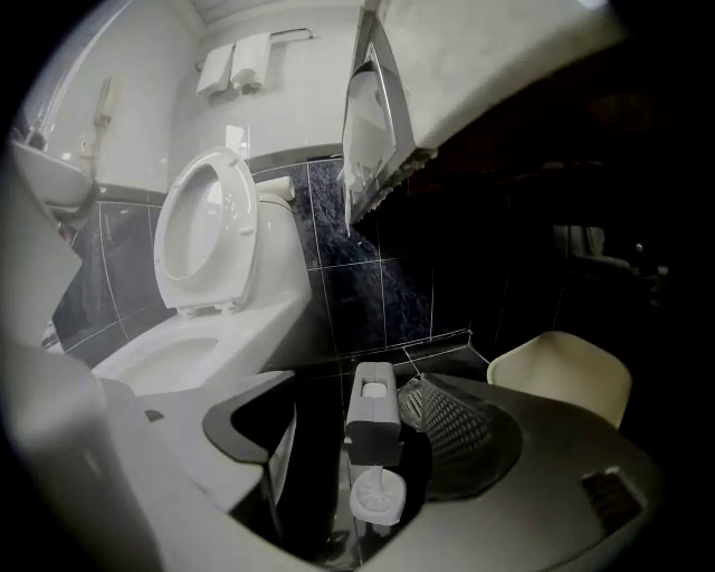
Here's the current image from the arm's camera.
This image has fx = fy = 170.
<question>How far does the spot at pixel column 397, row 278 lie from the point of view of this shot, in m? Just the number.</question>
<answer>0.680</answer>
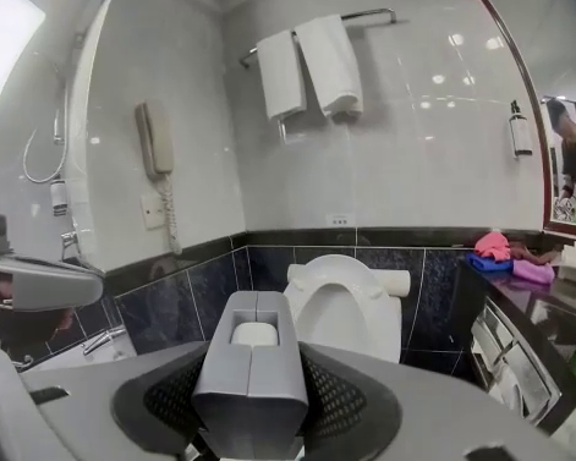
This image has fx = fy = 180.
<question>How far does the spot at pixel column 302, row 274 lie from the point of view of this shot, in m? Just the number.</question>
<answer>0.492</answer>
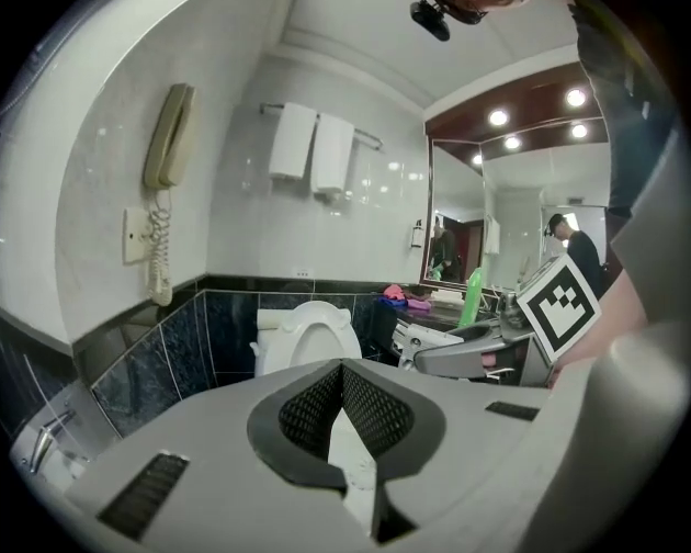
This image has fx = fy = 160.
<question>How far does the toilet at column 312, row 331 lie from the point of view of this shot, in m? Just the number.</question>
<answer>0.554</answer>
